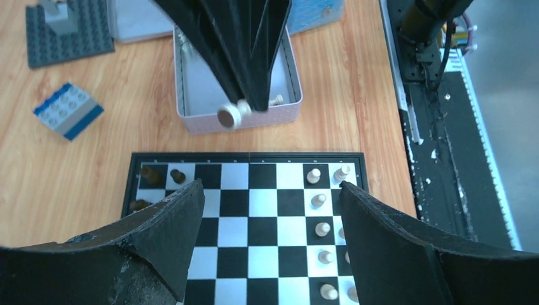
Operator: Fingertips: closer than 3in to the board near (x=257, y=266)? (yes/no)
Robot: no
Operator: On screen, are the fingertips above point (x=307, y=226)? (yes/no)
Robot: yes
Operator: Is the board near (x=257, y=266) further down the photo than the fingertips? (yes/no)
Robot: yes
